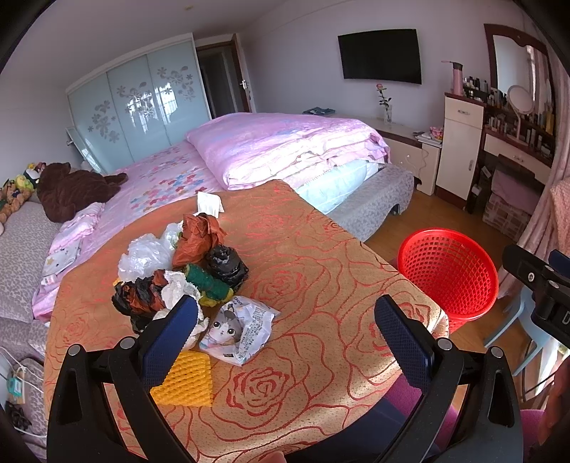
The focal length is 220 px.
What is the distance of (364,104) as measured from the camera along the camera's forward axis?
6.136 ft

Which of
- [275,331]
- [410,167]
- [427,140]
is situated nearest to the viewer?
[275,331]

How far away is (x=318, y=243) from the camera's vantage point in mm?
315

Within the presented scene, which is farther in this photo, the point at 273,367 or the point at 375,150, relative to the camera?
the point at 375,150

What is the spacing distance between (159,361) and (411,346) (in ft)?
0.321

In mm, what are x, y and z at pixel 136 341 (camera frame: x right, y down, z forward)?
(-57, 40, 63)

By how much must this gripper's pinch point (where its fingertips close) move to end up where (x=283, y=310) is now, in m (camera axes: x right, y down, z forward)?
(-0.001, 0.046, 0.107)

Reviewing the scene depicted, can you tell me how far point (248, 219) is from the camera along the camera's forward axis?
1.273ft

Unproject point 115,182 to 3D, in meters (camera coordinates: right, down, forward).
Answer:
(-1.321, -0.435, 1.304)

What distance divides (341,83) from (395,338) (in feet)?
8.608

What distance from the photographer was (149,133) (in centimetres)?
270.3

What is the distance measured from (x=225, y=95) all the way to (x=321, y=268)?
413.8cm

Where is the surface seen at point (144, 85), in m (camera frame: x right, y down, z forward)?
(-2.154, -2.333, 2.233)

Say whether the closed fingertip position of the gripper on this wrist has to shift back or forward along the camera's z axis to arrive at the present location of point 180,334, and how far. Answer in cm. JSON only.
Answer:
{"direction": "back", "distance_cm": 4.5}

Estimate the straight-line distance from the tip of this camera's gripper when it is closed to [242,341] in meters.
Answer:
0.093

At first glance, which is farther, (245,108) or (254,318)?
(245,108)

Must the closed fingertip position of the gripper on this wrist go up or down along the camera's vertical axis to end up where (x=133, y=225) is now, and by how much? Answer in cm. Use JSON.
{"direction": "up", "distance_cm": 6.6}

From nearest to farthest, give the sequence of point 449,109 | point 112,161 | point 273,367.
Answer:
point 273,367 < point 449,109 < point 112,161

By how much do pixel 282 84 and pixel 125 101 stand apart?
97.94 inches

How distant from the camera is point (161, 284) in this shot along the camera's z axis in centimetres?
21.0

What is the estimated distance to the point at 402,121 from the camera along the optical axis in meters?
1.605

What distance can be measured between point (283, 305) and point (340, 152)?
2.739ft

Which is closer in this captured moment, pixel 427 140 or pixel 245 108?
pixel 427 140

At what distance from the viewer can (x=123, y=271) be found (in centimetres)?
22.6

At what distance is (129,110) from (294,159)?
3.300m

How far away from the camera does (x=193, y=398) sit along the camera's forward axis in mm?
152

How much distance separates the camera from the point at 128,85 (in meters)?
2.071
